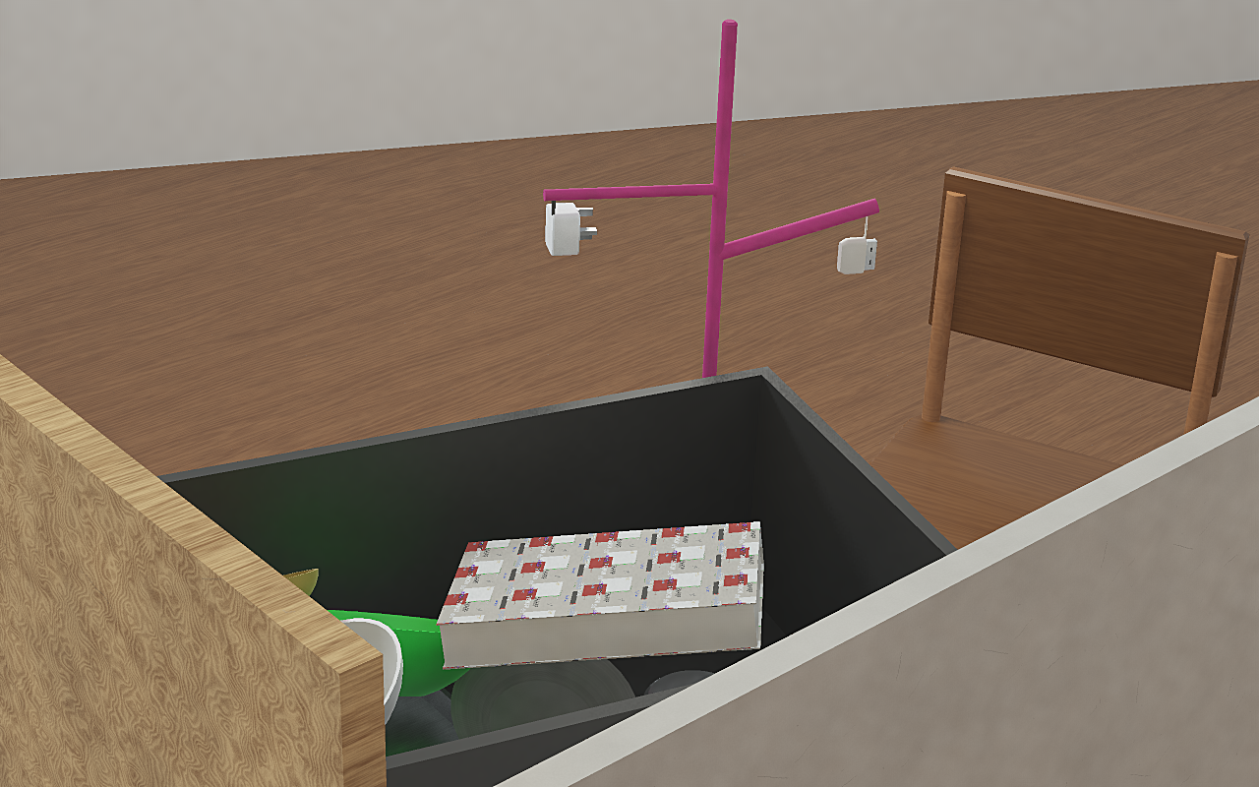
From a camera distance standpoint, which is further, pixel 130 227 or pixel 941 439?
pixel 130 227

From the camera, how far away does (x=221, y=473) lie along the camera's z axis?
162.4 centimetres

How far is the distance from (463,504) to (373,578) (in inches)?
3.76

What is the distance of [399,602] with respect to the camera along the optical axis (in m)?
1.75

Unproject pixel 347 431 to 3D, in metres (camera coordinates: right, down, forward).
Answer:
(-0.527, 0.071, 3.963)

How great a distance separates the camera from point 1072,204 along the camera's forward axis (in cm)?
288.1

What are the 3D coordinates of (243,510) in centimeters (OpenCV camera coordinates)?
(-30.0, 9.1, 164.6)

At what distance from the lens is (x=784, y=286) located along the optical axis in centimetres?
457.9

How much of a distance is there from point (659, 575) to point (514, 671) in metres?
0.19

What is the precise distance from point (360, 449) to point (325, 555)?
97 millimetres

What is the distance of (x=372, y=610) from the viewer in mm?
1740

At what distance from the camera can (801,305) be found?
450.1cm

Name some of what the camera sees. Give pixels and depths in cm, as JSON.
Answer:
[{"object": "plug", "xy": [856, 255], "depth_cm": 189.1}]

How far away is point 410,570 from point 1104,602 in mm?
716

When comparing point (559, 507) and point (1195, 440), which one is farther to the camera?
point (559, 507)

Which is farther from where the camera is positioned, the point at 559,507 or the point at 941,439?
the point at 941,439

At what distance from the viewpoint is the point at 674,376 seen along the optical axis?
4199 mm

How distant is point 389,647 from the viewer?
151.3cm
